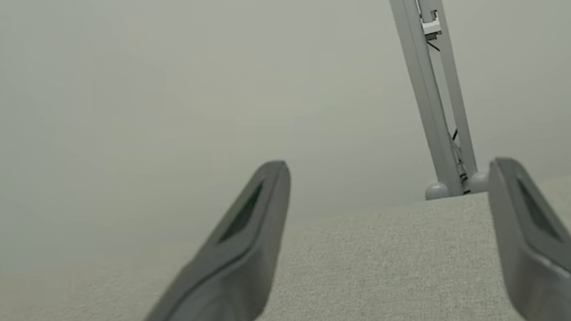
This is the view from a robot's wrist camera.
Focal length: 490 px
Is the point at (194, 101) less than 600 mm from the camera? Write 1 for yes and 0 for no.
0

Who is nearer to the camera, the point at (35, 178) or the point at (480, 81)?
the point at (480, 81)

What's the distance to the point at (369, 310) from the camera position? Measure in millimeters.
345 mm

